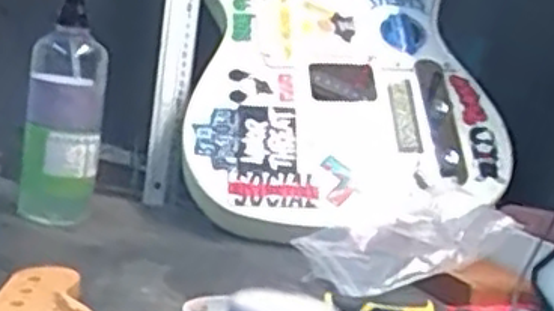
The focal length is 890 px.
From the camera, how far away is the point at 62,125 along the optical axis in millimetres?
801

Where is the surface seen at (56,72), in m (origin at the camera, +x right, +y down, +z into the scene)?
(-0.197, -0.074, 0.806)

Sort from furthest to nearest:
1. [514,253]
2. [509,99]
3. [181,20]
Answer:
[509,99], [181,20], [514,253]

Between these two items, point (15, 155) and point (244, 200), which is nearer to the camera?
point (244, 200)

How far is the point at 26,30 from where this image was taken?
1.026 meters

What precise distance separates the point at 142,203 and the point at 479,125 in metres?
0.363

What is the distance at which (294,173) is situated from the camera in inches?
33.79

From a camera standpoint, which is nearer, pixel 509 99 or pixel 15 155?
pixel 15 155

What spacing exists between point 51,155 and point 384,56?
1.238 ft

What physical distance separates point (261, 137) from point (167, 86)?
0.443 feet

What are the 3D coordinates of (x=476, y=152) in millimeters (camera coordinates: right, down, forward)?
(199, -3, 892)

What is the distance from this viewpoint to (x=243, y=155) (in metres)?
0.866

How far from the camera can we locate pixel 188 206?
3.089ft

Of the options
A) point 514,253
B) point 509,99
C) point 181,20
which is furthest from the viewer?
point 509,99

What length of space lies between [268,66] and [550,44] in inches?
16.98

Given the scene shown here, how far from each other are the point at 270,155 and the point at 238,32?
0.161 metres

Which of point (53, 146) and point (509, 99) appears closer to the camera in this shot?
point (53, 146)

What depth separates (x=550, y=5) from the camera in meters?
1.087

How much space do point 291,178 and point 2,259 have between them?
0.282m

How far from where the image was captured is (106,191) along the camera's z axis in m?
0.951

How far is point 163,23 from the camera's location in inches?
37.78

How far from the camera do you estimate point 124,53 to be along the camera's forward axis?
1020mm

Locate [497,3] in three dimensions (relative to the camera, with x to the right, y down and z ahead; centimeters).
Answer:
(28.6, -19.6, 116.7)
